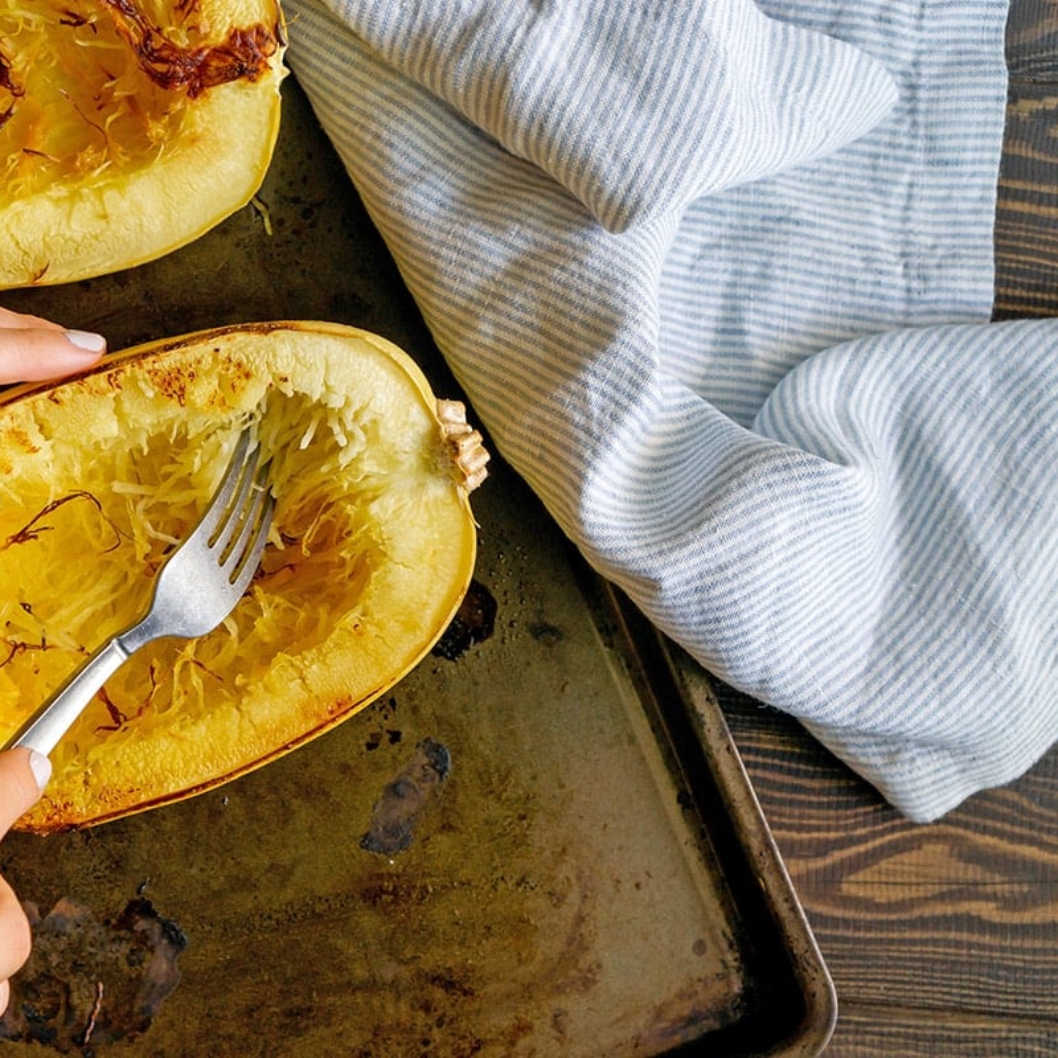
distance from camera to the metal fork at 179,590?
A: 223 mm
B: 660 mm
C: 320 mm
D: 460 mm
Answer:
D
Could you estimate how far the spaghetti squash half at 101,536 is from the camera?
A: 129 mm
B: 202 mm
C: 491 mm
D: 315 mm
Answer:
C
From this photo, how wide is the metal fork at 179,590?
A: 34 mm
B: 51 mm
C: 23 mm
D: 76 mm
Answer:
C
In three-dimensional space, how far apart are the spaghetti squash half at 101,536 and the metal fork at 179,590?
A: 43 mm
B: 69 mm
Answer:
A
